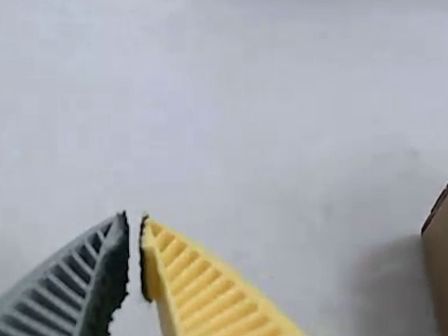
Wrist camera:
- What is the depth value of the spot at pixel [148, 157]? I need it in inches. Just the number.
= 10.9
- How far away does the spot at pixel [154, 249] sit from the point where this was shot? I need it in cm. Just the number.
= 12.1
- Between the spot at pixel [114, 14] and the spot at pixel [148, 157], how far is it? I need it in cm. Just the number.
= 14.0
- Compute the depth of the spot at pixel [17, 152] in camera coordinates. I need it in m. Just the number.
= 0.275
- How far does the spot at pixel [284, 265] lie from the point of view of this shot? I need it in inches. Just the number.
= 9.5
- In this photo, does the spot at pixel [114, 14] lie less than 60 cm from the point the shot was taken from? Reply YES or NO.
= YES
